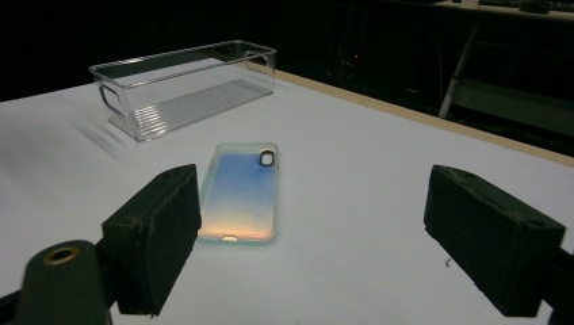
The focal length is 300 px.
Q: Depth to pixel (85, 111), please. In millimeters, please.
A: 427 mm
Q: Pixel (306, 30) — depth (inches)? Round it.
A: 63 in
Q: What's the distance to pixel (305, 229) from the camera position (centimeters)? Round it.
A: 26 cm
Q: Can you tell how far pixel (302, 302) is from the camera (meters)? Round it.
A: 0.20 m
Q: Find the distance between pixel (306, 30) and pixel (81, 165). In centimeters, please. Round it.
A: 152 cm
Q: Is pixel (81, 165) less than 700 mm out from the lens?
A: Yes
